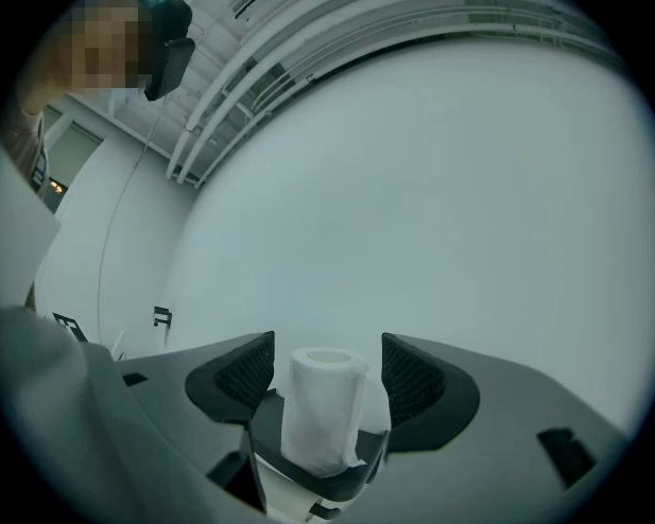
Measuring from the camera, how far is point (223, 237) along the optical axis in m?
0.499

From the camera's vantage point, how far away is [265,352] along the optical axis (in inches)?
3.09

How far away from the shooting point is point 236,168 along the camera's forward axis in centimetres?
83.5

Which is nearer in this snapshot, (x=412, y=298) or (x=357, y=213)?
(x=412, y=298)

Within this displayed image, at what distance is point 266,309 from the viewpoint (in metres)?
0.266

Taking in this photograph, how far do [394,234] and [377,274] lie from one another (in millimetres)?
54

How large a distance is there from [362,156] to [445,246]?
0.224m

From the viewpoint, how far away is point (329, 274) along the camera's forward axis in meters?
0.222

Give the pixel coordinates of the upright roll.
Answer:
(324, 408)

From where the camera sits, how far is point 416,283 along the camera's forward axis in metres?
0.159

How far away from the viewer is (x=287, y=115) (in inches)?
28.84

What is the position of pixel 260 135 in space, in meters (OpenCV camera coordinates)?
(-0.455, -0.863, 0.868)

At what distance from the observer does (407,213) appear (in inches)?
7.43

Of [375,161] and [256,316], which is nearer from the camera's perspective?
[375,161]

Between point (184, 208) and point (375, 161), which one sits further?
point (184, 208)

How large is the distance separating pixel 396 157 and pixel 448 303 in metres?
0.232

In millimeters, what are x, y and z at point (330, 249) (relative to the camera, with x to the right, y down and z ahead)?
(5, -18, 235)

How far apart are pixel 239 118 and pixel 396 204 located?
1.844 meters
